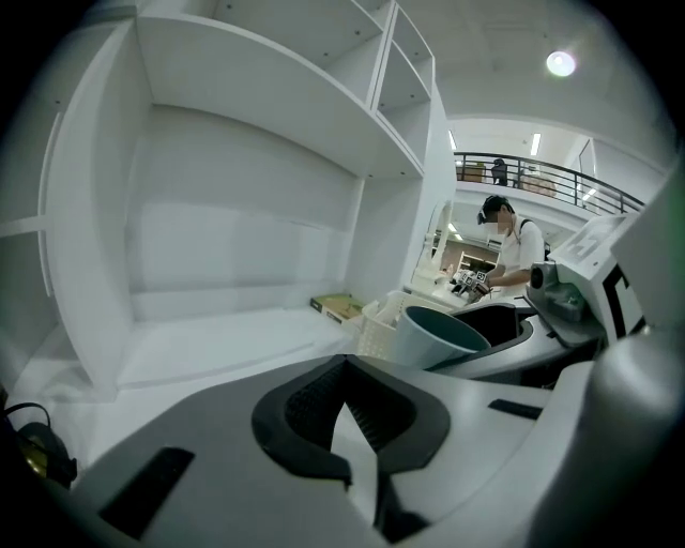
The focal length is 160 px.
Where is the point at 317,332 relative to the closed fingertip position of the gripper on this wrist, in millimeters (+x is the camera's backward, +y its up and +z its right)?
(-311, -100, -76)

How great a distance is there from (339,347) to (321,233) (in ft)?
1.23

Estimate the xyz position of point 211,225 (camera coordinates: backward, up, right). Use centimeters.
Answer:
(-32.0, 12.2, -31.7)

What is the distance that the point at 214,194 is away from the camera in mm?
301

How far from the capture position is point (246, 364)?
0.26 metres

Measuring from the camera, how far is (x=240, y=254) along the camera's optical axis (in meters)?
0.39

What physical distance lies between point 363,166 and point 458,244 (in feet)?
17.98

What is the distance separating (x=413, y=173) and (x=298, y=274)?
19.61 inches

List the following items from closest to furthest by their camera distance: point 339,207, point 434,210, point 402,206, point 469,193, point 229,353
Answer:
point 229,353 → point 402,206 → point 339,207 → point 434,210 → point 469,193

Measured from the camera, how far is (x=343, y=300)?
2.001 feet

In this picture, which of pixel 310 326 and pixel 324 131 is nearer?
pixel 324 131

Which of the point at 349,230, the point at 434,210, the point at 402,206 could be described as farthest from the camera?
the point at 434,210

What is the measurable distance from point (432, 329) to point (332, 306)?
16.24 inches

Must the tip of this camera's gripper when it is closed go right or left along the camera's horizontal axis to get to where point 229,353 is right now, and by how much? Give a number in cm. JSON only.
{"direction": "left", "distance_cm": 23.0}

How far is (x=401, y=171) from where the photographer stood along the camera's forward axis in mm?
441

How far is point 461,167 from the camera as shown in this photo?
2987mm

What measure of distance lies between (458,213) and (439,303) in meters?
3.80

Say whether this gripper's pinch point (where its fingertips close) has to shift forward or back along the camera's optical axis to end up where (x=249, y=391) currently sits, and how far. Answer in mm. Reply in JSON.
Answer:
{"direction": "back", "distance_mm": 55}

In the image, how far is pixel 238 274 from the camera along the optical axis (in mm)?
399

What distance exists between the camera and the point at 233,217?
35.1cm

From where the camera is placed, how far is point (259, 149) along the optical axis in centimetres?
33.0

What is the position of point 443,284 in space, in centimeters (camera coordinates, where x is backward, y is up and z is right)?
(-151.1, -8.9, 104.5)

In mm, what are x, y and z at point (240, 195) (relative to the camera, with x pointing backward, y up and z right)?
(-344, 203, -258)

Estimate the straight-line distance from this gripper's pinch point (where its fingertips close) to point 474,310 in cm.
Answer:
13.3

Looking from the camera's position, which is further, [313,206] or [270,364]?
[313,206]

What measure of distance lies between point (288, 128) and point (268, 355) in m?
0.53

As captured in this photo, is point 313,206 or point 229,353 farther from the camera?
point 313,206
